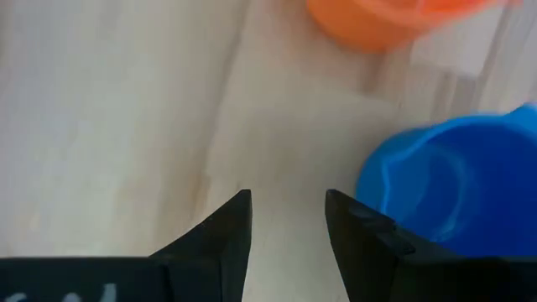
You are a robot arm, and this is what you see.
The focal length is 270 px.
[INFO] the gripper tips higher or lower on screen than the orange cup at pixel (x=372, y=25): Lower
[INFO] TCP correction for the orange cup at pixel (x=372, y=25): Right 3.6 centimeters and up 6.7 centimeters
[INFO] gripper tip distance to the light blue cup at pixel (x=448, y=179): 9.9 centimeters
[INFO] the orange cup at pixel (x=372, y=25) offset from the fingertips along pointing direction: 3.5 centimeters
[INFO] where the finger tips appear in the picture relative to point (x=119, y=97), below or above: Below
